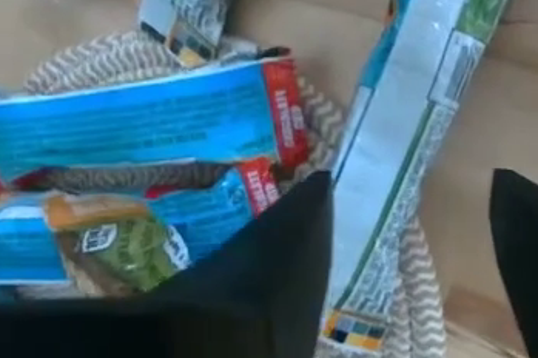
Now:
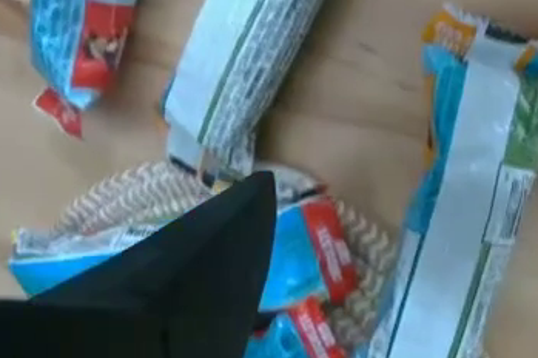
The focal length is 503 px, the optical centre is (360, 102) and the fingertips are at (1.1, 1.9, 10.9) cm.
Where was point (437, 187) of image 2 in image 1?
[391, 42]
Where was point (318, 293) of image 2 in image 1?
[269, 155]
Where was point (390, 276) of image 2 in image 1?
[339, 142]
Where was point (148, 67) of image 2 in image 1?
out of view
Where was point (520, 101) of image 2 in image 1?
out of view
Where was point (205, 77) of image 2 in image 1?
out of view
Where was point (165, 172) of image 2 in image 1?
[135, 40]
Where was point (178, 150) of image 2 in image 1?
[149, 17]
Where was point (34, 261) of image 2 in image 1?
out of view
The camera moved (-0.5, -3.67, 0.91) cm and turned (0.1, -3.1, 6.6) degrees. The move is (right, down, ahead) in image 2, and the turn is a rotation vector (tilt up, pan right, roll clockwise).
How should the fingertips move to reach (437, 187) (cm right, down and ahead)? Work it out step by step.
Same point in image 1: (391, 42)
Lens distortion: small
Corrected for the turn = (391, 42) rotated by (-0.1, 3.1, -6.6) degrees = (411, 38)
Disparity in y = 38 − 187 = -149 px
Pixels from centre = 38 − 102 = -64 px
Depth = (focal length × move down − pixels from centre × move ahead) / disparity = (503 × (-3.67) − (-64) × 0.91) / (-149) = (-1846.01 − (-58.24)) / (-149) = -1787.77 / (-149) = 12.0 cm
Right of the camera = (x − centre x) × depth / focal length = (437 − 360) × 12.0 / 503 = 1.8 cm
Down from the camera = (y − centre y) × depth / focal length = (187 − 102) × 12.0 / 503 = 2.0 cm
Offset = (right, down, depth) − fingertips = (1.8, 2.0, 12.0) − (1.1, 1.9, 10.9) = (0.7, 0.1, 1.1) cm
Between the fingers? maybe
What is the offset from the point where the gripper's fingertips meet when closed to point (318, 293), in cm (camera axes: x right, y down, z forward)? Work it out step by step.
Same point in image 1: (269, 155)
Lens distortion: small
Corrected for the turn = (269, 155) rotated by (-0.1, 3.1, -6.6) degrees = (303, 164)
Disparity in y = 164 − 293 = -129 px
Pixels from centre = 164 − 102 = 62 px
Depth = (focal length × move down − pixels from centre × move ahead) / disparity = (503 × (-3.67) − 62 × 0.91) / (-129) = (-1846.01 − 56.42) / (-129) = -1902.43 / (-129) = 14.7 cm
Right of the camera = (x − centre x) × depth / focal length = (318 − 360) × 14.7 / 503 = -1.2 cm
Down from the camera = (y − centre y) × depth / focal length = (293 − 102) × 14.7 / 503 = 5.6 cm
Offset = (right, down, depth) − fingertips = (-1.2, 5.6, 14.7) − (1.1, 1.9, 10.9) = (-2.3, 3.7, 3.8) cm
Between the fingers? no
